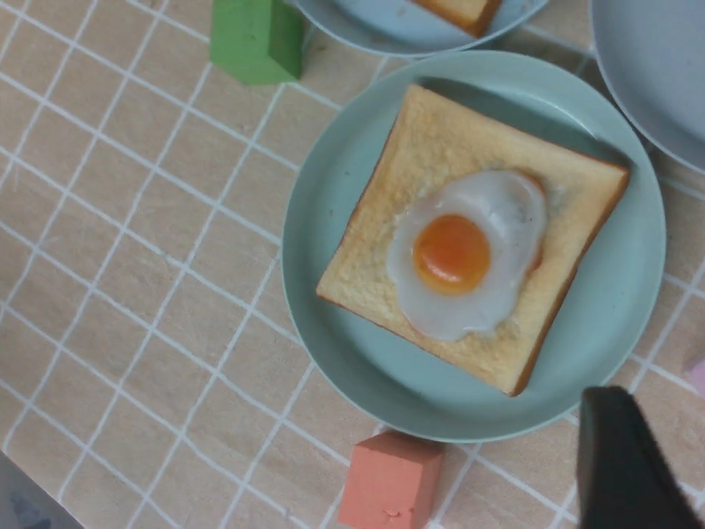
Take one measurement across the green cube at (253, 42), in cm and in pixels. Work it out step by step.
Physical size ≈ 4.7 cm
Edges: (210, 42), (301, 42)
Size in the image = 301 - 210 = 91 px
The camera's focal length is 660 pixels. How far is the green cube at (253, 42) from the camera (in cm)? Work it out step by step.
Distance from the camera = focal length * physical size / size in the image = 660 * 4.7 / 91 = 34.1 cm
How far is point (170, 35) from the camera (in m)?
0.395
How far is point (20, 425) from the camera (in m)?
0.396
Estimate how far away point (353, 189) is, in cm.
35.3
